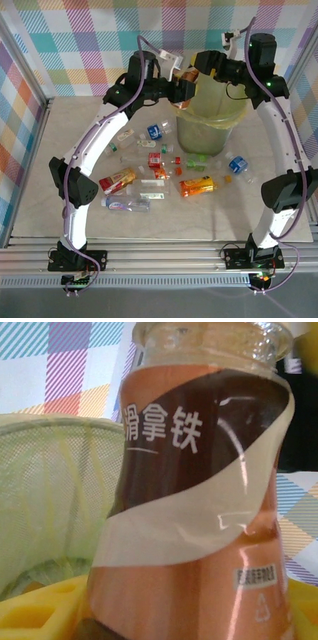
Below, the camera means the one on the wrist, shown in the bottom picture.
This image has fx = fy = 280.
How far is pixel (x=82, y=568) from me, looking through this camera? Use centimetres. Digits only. 47
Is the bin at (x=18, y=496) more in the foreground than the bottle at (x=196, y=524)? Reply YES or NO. NO
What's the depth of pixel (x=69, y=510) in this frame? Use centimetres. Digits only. 38
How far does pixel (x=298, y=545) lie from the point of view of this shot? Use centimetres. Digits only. 66
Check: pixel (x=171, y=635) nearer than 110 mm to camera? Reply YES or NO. YES
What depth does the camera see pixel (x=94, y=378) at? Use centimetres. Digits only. 57
